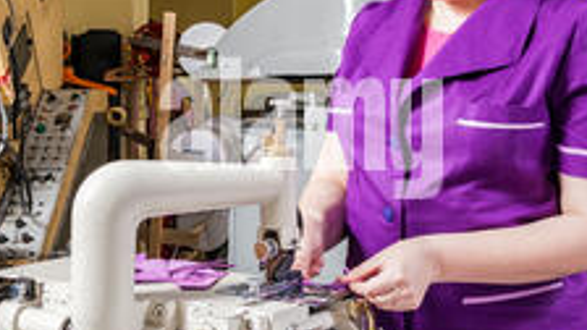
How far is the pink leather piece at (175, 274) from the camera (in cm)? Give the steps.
Edge pixels: (134, 265), (226, 276)
Physical span ≈ 12.8 cm
Span in the image = √((226 − 134)² + (276 − 265)²) = 93 px
Focal length ≈ 860 px
Distance from the camera = focal length × physical span / span in the image = 860 × 12.8 / 93 = 118.4 cm
